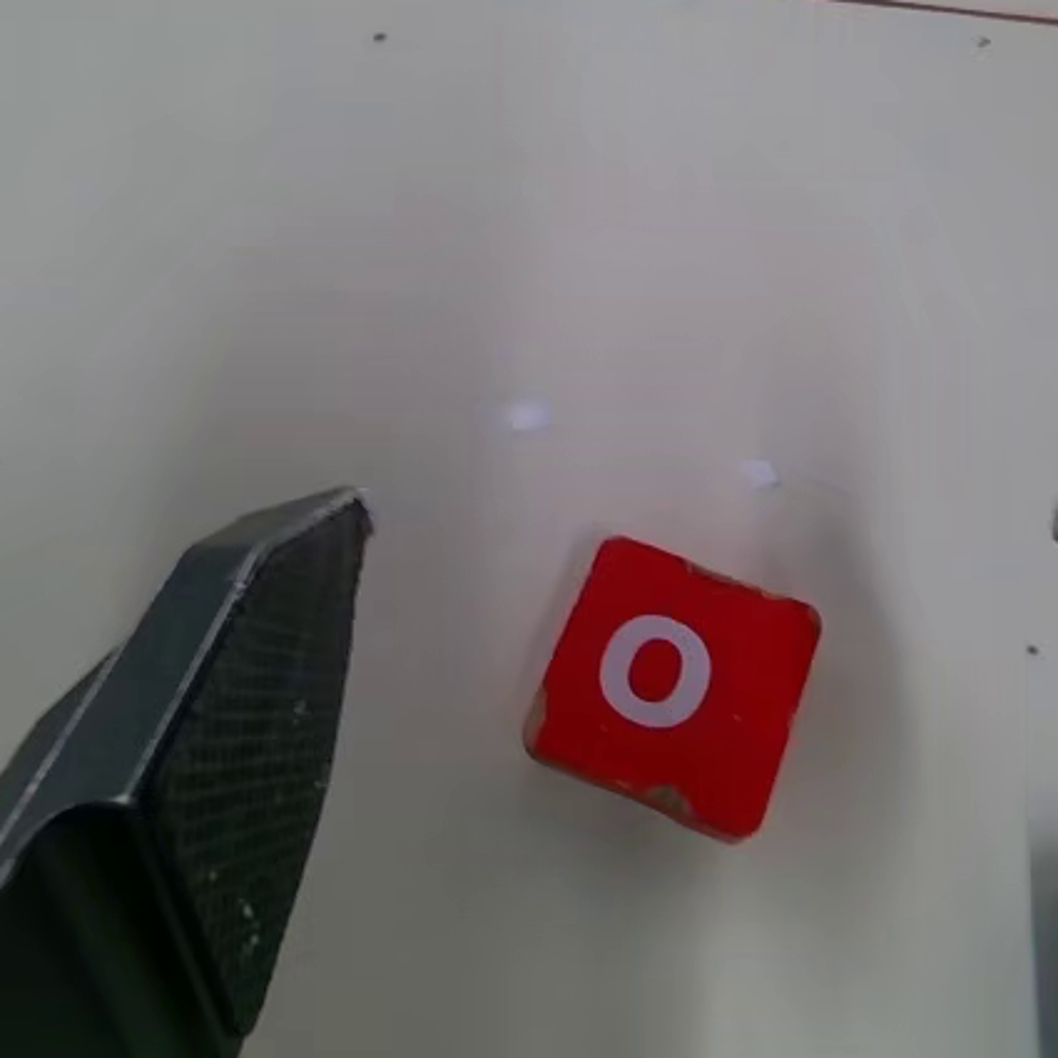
Query: Does the width of the red letter block exceed 70mm?
Result: no
Query: So how far away from us is the red letter block in this picture (millimetres)?
Result: around 118mm
